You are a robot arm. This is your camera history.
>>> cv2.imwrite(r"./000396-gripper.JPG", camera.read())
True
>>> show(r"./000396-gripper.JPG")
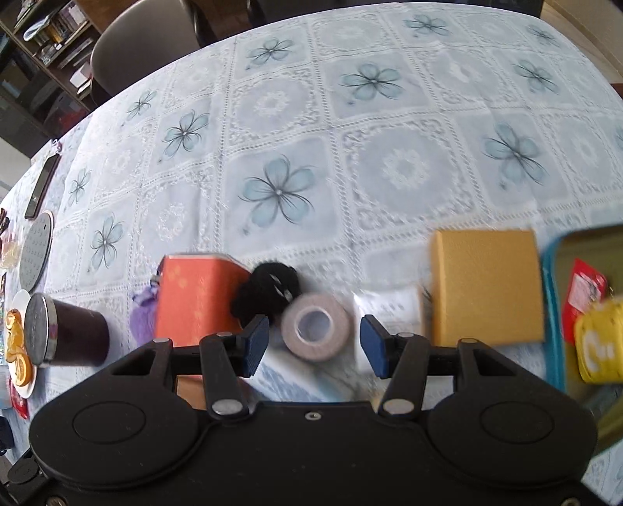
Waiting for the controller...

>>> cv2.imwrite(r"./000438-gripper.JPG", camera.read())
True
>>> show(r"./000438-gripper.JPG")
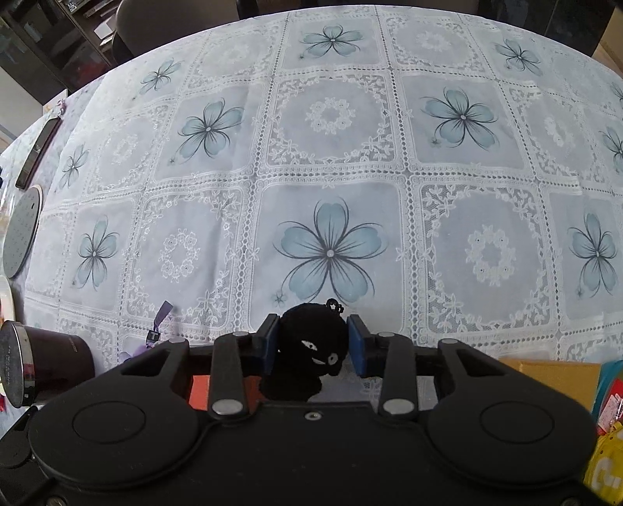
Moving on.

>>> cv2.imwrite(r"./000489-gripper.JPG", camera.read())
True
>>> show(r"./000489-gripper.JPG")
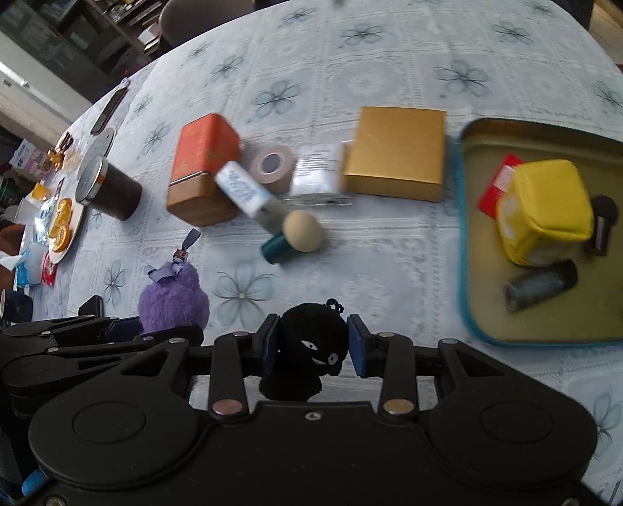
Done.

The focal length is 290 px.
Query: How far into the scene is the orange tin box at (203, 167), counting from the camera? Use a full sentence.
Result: The orange tin box at (203, 167) sits 28.2 centimeters from the camera.
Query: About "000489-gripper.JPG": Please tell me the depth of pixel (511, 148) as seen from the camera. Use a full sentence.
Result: From where the picture was taken, pixel (511, 148) is about 23.9 centimeters away.
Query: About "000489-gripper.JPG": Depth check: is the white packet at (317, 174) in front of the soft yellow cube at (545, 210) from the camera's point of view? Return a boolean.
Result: false
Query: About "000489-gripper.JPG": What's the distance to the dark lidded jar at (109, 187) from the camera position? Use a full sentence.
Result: The photo places the dark lidded jar at (109, 187) at a depth of 34.8 centimeters.
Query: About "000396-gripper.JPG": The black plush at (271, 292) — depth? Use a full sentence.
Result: The black plush at (271, 292) has a depth from the camera of 21.0 centimeters.
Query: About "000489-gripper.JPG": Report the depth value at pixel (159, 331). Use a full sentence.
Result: The photo places pixel (159, 331) at a depth of 16.2 centimeters.
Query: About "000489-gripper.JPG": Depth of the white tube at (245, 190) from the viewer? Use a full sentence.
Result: The z-distance from the camera to the white tube at (245, 190) is 26.4 centimeters.
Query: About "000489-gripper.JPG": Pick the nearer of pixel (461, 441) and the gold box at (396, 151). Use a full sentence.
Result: In the comparison between pixel (461, 441) and the gold box at (396, 151), the closer to the camera is pixel (461, 441).
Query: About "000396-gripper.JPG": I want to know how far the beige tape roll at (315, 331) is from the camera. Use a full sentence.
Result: The beige tape roll at (315, 331) sits 21.2 centimeters from the camera.
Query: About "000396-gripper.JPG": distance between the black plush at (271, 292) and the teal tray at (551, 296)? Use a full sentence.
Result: Between the black plush at (271, 292) and the teal tray at (551, 296), the distance is 22.2 centimeters.
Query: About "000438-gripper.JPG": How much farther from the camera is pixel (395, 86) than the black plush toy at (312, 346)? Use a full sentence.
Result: With the black plush toy at (312, 346) set to zero depth, pixel (395, 86) sits at 12.0 centimeters.
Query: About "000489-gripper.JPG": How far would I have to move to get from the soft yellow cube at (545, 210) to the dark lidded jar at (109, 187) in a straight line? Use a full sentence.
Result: The straight-line distance between the soft yellow cube at (545, 210) and the dark lidded jar at (109, 187) is 50.8 centimeters.
